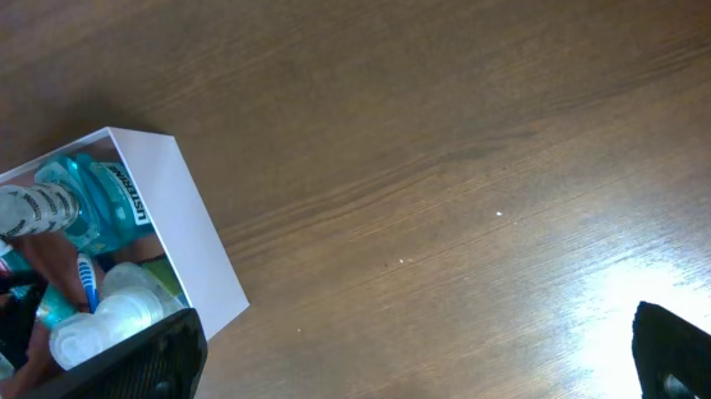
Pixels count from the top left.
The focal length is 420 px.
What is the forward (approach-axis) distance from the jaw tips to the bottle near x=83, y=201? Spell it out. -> seven inches
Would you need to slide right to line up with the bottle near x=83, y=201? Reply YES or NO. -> NO
